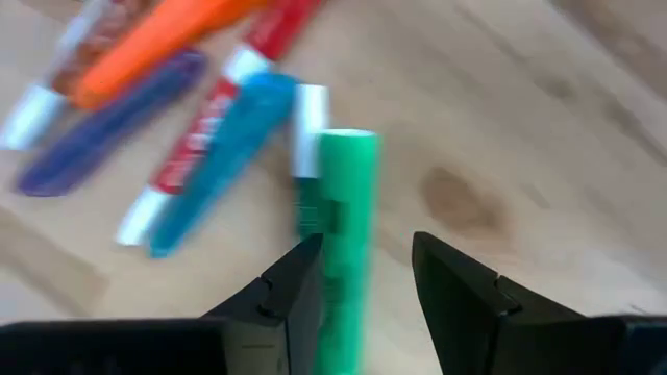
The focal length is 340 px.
**Question:** If the goal is to get the lilac plastic marker at <73, 157> farther from the photo's vertical midline, should I tap its right or left side? Return JSON.
**Answer:** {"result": "right"}

**Question:** Quick one: tapping the lilac plastic marker at <73, 157> to move it nearer the red-and-white dry-erase marker at <269, 38>. right or left side, as seen in the image? Return JSON.
**Answer:** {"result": "left"}

